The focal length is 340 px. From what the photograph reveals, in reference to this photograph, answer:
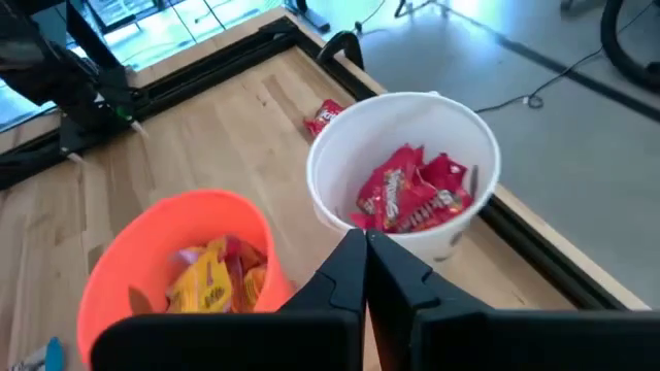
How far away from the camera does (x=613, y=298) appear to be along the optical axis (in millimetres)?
258

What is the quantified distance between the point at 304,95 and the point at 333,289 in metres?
0.484

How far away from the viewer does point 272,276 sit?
8.88 inches

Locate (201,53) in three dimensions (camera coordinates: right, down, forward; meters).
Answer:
(-0.264, -0.259, 0.651)

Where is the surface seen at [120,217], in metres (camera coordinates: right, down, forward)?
(-0.288, 0.044, 0.442)

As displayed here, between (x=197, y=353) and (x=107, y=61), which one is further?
(x=107, y=61)

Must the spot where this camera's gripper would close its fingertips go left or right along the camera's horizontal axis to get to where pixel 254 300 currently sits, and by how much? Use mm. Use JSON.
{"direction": "left", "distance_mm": 77}

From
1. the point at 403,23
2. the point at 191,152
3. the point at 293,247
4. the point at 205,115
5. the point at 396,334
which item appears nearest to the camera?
the point at 396,334

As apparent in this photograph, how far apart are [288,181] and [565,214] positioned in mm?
1201

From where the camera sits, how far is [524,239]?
301 mm

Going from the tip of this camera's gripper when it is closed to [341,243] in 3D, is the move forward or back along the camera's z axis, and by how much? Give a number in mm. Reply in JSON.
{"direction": "back", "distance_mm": 17}

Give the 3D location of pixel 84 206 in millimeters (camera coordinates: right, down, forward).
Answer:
(-357, 30, 468)

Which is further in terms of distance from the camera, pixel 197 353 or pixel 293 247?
pixel 293 247

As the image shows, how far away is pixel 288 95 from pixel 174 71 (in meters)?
0.248

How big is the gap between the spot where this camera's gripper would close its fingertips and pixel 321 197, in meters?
0.164

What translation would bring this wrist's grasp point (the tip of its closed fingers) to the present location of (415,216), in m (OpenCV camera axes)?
(0.056, 0.008, 0.174)

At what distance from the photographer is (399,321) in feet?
0.222

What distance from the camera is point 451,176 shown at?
28.3 cm

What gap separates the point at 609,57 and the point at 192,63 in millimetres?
1874

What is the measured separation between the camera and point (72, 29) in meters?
1.195

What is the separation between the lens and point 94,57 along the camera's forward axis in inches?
51.60

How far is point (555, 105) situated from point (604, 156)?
331 mm

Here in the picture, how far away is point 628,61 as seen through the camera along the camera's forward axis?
4.954 ft

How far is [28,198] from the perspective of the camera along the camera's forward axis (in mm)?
503

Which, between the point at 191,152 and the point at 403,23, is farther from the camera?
the point at 403,23

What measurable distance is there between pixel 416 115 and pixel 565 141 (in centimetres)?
141.1

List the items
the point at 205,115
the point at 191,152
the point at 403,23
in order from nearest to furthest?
1. the point at 191,152
2. the point at 205,115
3. the point at 403,23
